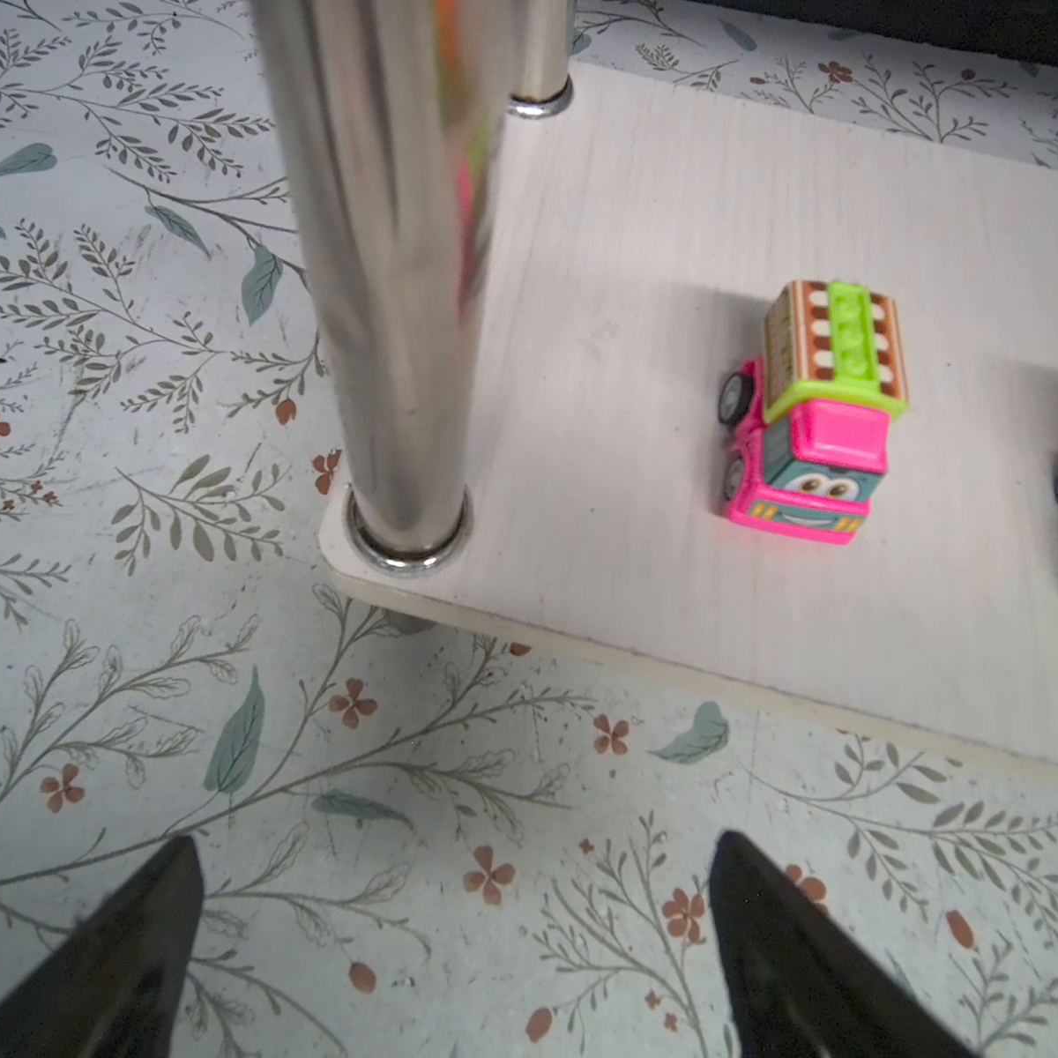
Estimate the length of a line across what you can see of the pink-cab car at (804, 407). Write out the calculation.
Actual size ≈ 3.9 cm
Opposite edges: (725, 383), (887, 432)
Size in pixels = √((887 − 725)² + (432 − 383)²) = 169 px
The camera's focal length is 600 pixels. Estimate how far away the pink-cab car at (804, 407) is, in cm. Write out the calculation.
Depth = focal length × actual size / size in pixels = 600 × 3.9 / 169 = 13.8 cm
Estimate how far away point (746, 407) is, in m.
0.152
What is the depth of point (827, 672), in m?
0.137
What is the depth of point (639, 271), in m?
0.180
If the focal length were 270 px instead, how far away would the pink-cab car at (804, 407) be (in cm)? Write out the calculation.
Depth = focal length × actual size / size in pixels = 270 × 3.9 / 169 = 6.2 cm
